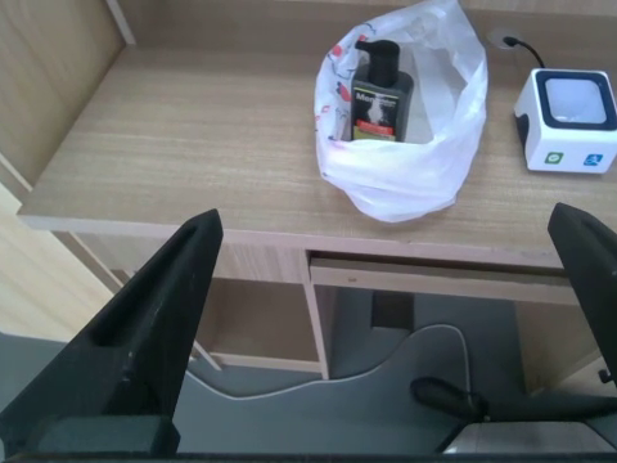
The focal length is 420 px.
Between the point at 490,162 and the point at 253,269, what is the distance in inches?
12.93

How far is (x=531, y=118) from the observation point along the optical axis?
0.484 meters

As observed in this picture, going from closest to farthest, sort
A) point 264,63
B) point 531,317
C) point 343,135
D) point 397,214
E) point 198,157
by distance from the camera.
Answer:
point 397,214, point 343,135, point 198,157, point 264,63, point 531,317

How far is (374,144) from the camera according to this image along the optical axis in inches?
15.71

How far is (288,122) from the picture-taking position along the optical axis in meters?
0.560

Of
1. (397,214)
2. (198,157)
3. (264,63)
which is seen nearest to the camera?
(397,214)

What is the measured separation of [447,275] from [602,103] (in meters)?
0.268

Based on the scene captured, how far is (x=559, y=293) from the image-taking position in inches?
21.02

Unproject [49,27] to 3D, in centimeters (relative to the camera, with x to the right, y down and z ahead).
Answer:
(-31.4, -24.9, 55.1)

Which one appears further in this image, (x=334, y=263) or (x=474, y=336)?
(x=474, y=336)

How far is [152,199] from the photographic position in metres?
0.499

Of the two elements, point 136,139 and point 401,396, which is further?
point 401,396

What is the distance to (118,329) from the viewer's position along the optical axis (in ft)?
0.299

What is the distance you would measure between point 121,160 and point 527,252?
483 mm

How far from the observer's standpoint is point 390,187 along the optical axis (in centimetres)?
42.1

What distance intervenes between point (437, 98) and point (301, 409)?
78.4cm

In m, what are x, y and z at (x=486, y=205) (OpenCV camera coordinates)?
(0.203, -0.030, 0.469)

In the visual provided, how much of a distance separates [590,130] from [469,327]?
75.2 cm

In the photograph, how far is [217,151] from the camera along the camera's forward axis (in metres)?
0.537

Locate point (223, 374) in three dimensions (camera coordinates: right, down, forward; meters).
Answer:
(-0.211, 0.362, 1.087)

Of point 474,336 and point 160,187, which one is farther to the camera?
point 474,336

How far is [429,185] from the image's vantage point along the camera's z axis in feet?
1.388

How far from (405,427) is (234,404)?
1.356 ft
